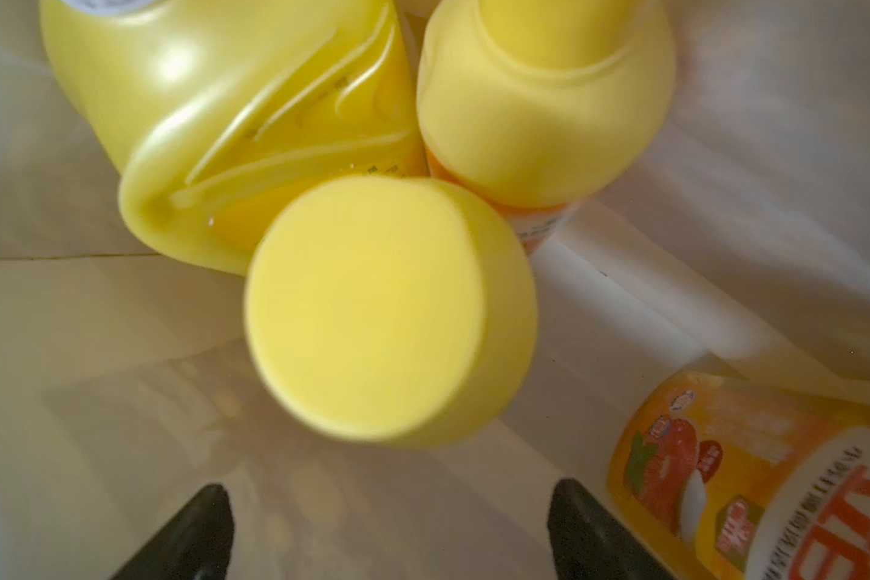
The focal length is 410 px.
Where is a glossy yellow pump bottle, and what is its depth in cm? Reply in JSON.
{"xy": [546, 68], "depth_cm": 6.6}
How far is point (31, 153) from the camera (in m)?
0.116
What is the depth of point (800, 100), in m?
0.082
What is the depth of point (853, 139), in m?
0.082
